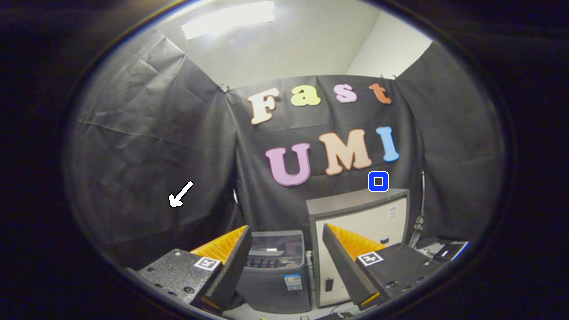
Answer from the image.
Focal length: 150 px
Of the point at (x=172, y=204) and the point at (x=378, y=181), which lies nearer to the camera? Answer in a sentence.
Measured from the camera, the closer of the point at (x=172, y=204) and the point at (x=378, y=181) is the point at (x=172, y=204).
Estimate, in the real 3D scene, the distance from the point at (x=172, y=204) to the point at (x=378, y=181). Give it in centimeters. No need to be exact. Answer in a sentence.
A straight line from the point at (x=172, y=204) to the point at (x=378, y=181) would be 113 cm long.
